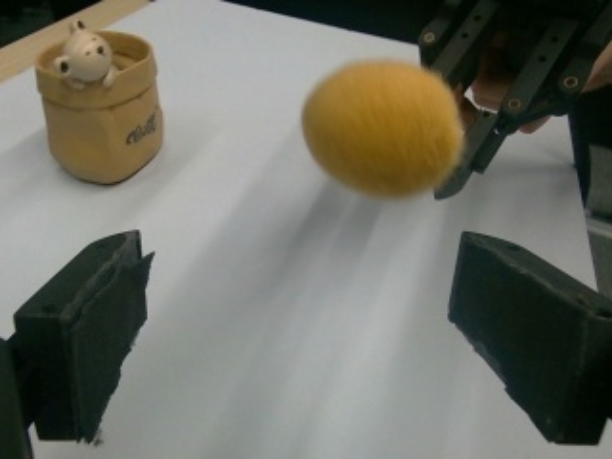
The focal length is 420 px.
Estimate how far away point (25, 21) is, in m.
1.951
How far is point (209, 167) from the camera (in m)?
0.319
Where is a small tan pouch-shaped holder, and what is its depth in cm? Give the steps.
Location: (102, 121)
Opposite edges: (47, 118), (158, 98)
Apparent size = √((158 − 47)² + (118 − 98)²) = 113 px
Physical size ≈ 7.4 cm
Depth = focal length × physical size ÷ apparent size = 420 × 7.4 ÷ 113 = 27.5 cm
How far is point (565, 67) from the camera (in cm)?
17.5
